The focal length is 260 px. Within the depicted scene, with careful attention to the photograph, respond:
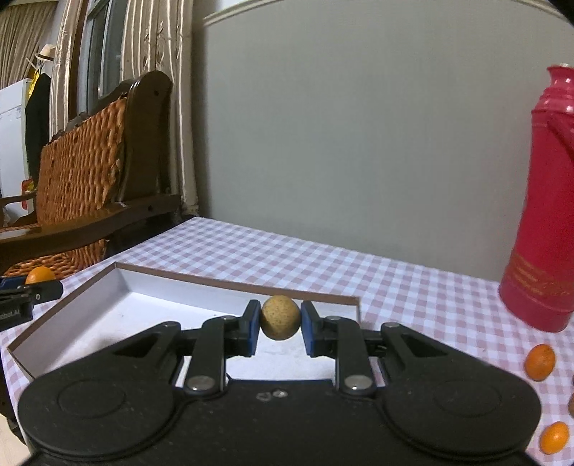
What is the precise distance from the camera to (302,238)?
0.588m

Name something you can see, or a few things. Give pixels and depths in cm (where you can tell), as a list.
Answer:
- tan speckled round fruit (280, 321): 12.6 cm
- tall red thermos (541, 222)

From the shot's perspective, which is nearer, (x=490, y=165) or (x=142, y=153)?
(x=490, y=165)

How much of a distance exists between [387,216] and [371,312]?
0.221m

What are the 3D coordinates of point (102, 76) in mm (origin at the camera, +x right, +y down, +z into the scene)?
(-998, -936, 1034)

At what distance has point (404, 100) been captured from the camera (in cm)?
38.0

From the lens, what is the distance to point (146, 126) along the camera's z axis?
0.564 meters

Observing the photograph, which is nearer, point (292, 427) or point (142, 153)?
point (292, 427)

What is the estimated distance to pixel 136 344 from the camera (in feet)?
0.241

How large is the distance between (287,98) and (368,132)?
0.607 feet

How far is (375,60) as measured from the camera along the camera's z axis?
1.240ft

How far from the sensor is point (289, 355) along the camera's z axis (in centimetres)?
25.1

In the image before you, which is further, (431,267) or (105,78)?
(105,78)

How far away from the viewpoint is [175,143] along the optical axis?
2.078 ft

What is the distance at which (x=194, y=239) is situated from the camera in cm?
53.6

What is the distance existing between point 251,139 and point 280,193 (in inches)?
5.64

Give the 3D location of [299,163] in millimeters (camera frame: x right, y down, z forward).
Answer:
(41, -163, 534)

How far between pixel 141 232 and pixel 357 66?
59.8cm
